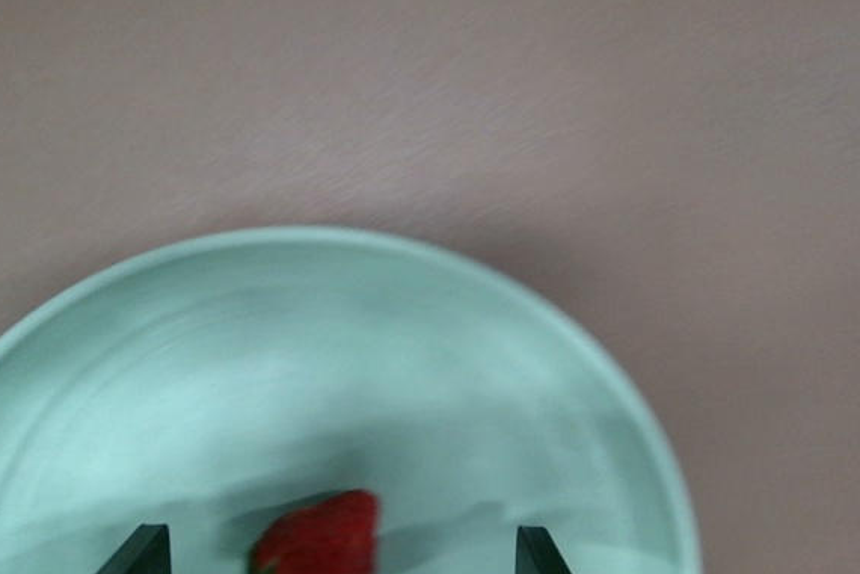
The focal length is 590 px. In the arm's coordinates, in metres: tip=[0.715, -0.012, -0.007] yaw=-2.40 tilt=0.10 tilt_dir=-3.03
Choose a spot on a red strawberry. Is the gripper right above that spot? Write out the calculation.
Red strawberry: at (314, 559)
Going straight down, the gripper lands at: (345, 539)
Offset right in the picture ~ -0.008 m
Offset up in the picture ~ 0.006 m, ignoring height (the point only appears below the landing spot because of the viewpoint)
Picture right, in the arm's axes = (cos(yaw), sin(yaw)) = (cos(-2.40), sin(-2.40)) = (-0.737, -0.675)
Picture up, in the arm's axes = (-sin(yaw), cos(yaw)) = (0.675, -0.737)
Move = offset right * picture right + offset up * picture up = -0.008 * (-0.737, -0.675) + 0.006 * (0.675, -0.737) = (0.010, 0.001) m
Target = tip + move = (0.715, -0.012) + (0.010, 0.001) = (0.725, -0.011) m
Length of the move = sqrt(0.010**2 + 0.001**2) = 0.010 m
Lined up (within 0.02 m)? 0.010 < 0.02, so yes
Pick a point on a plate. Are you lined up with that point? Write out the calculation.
Plate: at (228, 378)
Going straight down, the gripper lands at: (345, 539)
Offset right in the picture ~ -0.028 m
Offset up in the picture ~ 0.050 m
Picture right, in the arm's axes = (cos(yaw), sin(yaw)) = (cos(-2.40), sin(-2.40)) = (-0.737, -0.675)
Picture up, in the arm's axes = (-sin(yaw), cos(yaw)) = (0.675, -0.737)
Move = offset right * picture right + offset up * picture up = -0.028 * (-0.737, -0.675) + 0.050 * (0.675, -0.737) = (0.054, -0.018) m
Target = tip + move = (0.715, -0.012) + (0.054, -0.018) = (0.769, -0.030) m
Length of the move = sqrt(0.054**2 + (-0.018)**2) = 0.057 m
Lined up (within 0.02 m)? 0.057 >= 0.02, so no
